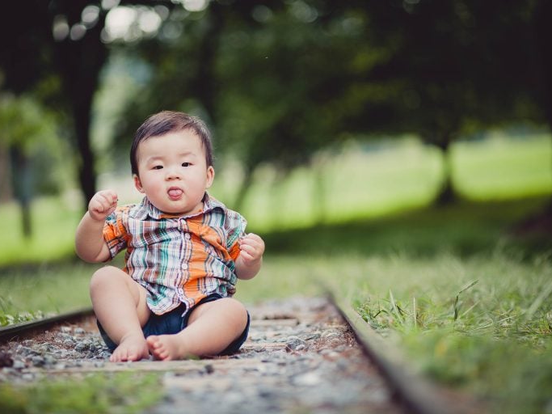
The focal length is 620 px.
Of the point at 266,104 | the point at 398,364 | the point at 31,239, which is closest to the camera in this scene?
the point at 398,364

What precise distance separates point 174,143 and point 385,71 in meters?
15.1

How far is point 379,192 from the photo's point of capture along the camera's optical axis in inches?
1277

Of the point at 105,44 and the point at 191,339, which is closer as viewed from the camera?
the point at 191,339

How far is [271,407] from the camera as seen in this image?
1.87 m

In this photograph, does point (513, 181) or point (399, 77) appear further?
point (513, 181)

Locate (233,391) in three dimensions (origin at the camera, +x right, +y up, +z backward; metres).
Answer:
(-0.14, -0.62, -2.08)

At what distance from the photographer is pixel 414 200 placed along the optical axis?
26734 mm

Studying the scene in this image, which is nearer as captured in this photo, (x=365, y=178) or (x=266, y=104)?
(x=266, y=104)

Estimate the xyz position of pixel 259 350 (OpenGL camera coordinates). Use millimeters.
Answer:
(-83, -733, -3146)

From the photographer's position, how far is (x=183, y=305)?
3.01 m

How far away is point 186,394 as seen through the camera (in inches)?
80.4

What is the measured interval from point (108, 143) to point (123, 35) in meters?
3.84

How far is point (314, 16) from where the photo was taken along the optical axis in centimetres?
1538

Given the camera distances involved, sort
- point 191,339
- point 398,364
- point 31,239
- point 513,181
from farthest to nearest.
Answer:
point 513,181, point 31,239, point 191,339, point 398,364

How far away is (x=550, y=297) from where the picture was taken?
428 cm

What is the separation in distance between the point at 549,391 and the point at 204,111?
1645 cm

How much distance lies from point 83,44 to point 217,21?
4.03 m

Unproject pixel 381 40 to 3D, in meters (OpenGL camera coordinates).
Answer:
(2.45, 3.89, -14.41)

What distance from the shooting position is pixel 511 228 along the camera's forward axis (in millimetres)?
11922

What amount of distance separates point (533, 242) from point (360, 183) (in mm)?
26178

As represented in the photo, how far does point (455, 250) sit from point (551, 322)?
10.2 meters

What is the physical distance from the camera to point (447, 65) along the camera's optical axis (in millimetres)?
15214
